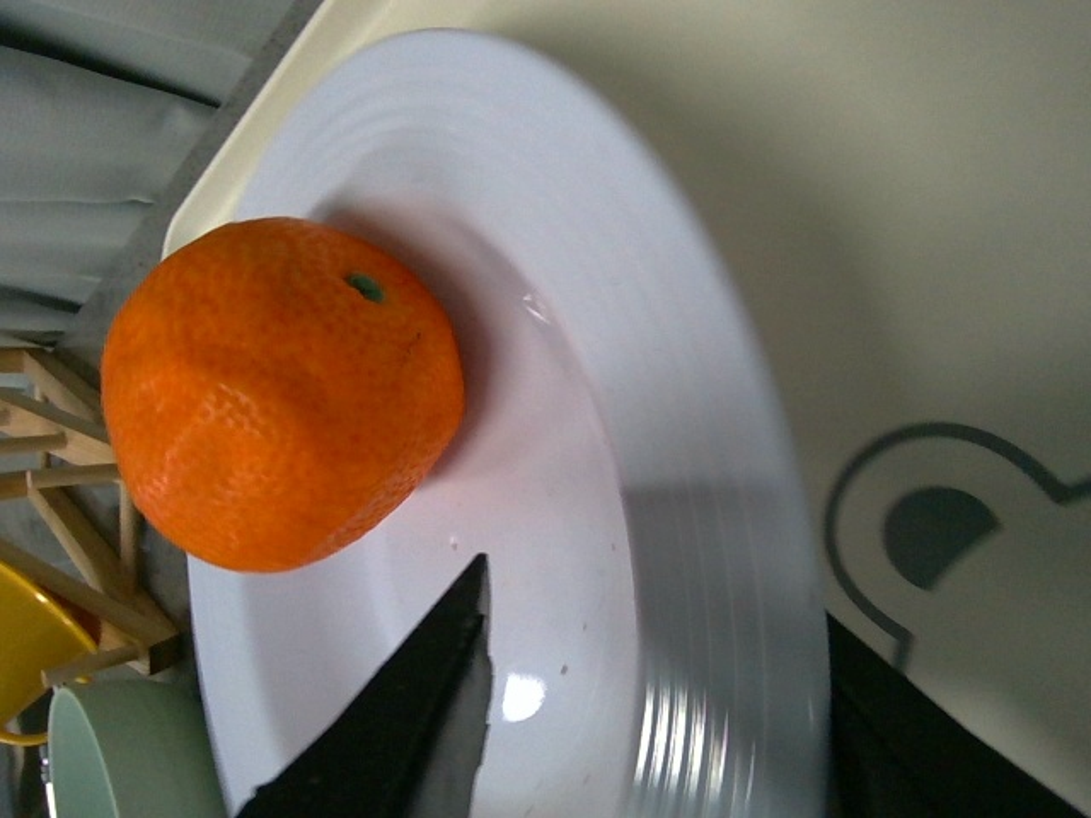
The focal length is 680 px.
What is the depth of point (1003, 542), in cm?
8.9
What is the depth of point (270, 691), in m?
0.208
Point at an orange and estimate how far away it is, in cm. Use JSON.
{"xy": [282, 374], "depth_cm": 12.6}
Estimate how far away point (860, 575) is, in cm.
10.3
